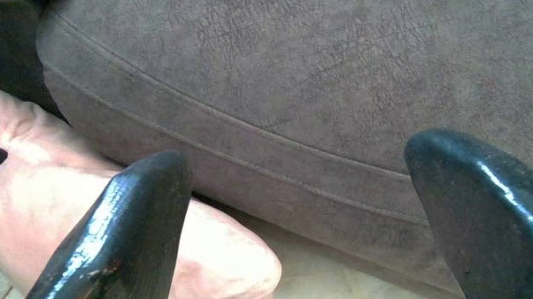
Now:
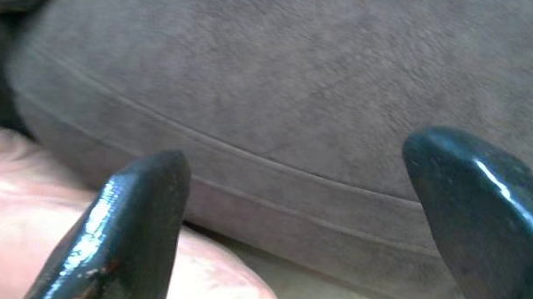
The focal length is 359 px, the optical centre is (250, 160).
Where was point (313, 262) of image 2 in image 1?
[308, 228]
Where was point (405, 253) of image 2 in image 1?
[388, 219]
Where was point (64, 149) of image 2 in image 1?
[86, 120]
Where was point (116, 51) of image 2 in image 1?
[138, 32]
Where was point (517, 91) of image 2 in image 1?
[487, 78]
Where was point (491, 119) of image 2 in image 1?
[464, 102]
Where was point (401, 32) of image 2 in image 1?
[391, 23]
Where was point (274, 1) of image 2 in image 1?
out of view
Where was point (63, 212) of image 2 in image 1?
[83, 178]
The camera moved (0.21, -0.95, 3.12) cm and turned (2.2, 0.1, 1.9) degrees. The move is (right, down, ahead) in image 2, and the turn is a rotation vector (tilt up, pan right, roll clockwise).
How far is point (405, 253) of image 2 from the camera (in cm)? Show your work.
Match in image 1: (388, 219)
Lens distortion: small
With the camera's turn undone = (388, 219) rotated by (-2.2, -0.1, -1.9) degrees = (390, 229)
Parallax in y = 229 - 253 = -24 px
Pixels from centre = 229 - 160 = 69 px
Depth = (focal length × move down - pixels from centre × move ahead) / parallax = (359 × (-0.95) - 69 × 3.12) / (-24) = (-341.05 - 215.28) / (-24) = -556.33 / (-24) = 23.2 cm
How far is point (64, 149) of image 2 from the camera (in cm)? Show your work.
Match in image 1: (86, 120)
Lens distortion: small
With the camera's turn undone = (86, 120) rotated by (-2.2, -0.1, -1.9) degrees = (85, 139)
Parallax in x = 85 - 64 = 21 px
Pixels from centre = 85 - 250 = -165 px
Depth = (focal length × move right - pixels from centre × move ahead) / parallax = (359 × 0.21 - (-165) × 3.12) / 21 = (75.39 - (-514.8)) / 21 = 590.19 / 21 = 28.1 cm
